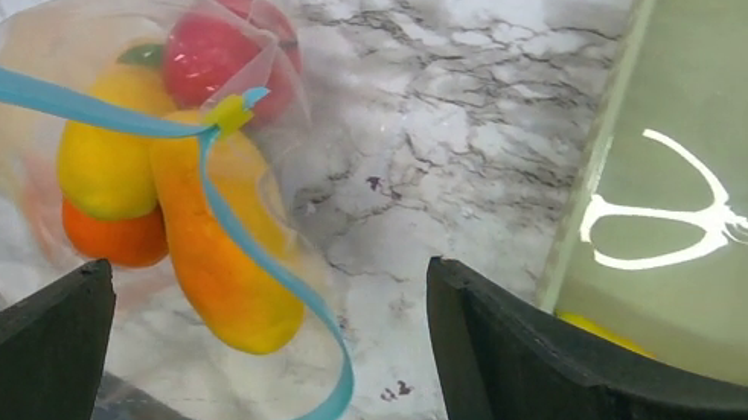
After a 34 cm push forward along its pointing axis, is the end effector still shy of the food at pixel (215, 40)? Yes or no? no
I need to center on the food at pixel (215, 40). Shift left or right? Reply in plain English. I'd say left.
